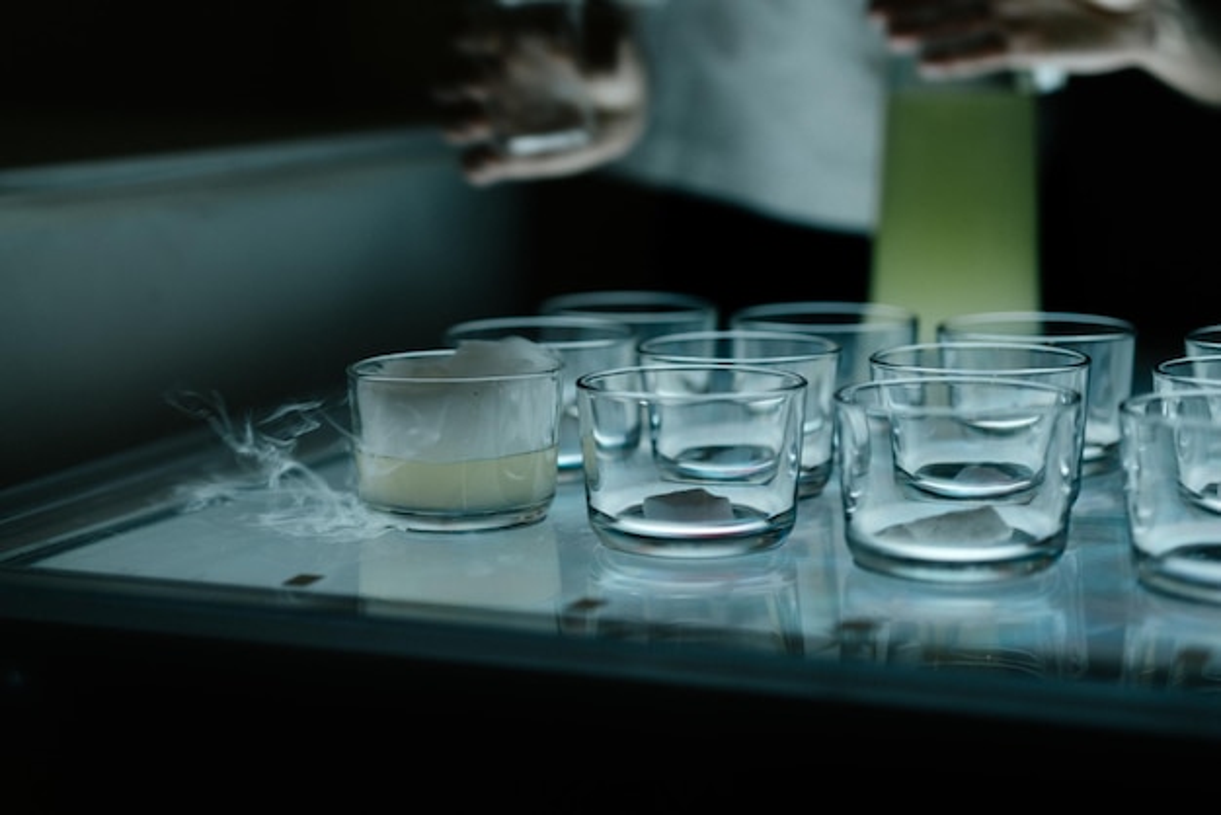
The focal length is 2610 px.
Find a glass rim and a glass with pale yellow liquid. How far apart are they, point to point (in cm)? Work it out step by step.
Glass rim: pixel (952, 379), depth: about 93.0 cm
Glass with pale yellow liquid: pixel (459, 433), depth: about 96.6 cm
Offset in the image plane: about 17.9 cm
Depth offset = 96.6 - 93.0 = 3.6 cm
Straight-line distance = sqrt(offset in the image plane^2 + depth offset^2) = sqrt(17.9^2 + 3.6^2) = 18.3 cm
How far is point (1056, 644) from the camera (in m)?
0.837
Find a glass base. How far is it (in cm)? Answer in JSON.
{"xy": [956, 560], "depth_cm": 89.2}
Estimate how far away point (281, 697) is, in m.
0.869
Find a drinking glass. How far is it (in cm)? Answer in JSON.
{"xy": [958, 474], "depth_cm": 96.5}
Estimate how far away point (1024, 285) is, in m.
1.199
